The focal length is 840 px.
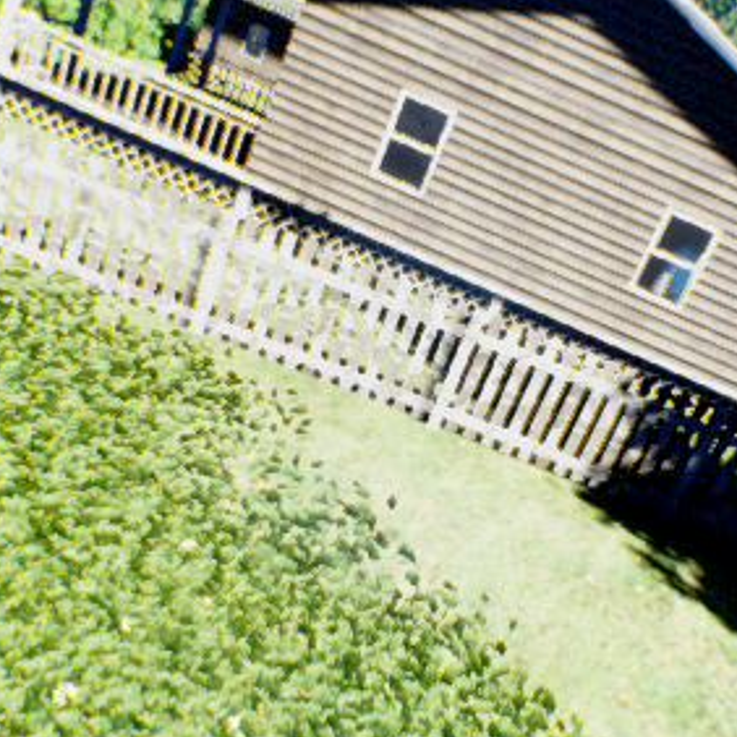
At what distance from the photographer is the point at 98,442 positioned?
18.3 ft

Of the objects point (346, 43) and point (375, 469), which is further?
point (346, 43)

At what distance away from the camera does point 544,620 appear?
5.63 m

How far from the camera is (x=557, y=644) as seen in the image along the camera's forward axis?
543cm

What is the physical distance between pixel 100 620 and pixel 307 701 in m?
1.07

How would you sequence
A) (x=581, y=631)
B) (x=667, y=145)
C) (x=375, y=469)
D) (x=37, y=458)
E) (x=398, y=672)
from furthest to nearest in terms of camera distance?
1. (x=667, y=145)
2. (x=375, y=469)
3. (x=581, y=631)
4. (x=37, y=458)
5. (x=398, y=672)

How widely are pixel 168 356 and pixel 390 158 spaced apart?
1858 cm

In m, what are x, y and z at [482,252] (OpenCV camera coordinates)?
(2.10, -2.09, 14.95)

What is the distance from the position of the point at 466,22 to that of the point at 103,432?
10896mm

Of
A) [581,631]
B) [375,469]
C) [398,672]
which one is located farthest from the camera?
[375,469]

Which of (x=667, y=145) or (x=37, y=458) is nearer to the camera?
(x=37, y=458)

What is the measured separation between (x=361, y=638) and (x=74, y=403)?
2611 millimetres

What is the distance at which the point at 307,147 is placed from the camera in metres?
15.0

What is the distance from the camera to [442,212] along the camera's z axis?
14.9m

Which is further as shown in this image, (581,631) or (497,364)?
(497,364)

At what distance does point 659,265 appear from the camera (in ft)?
78.9

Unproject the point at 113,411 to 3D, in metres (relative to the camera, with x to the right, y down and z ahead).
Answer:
(-1.75, 0.30, 5.98)

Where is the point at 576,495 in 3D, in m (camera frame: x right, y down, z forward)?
(2.01, 1.21, 7.86)

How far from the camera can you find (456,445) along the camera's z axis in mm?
7857

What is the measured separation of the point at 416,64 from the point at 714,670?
37.1 ft

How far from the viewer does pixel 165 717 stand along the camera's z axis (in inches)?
146

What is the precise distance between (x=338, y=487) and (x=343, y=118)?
9984 mm

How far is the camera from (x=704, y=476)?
788cm
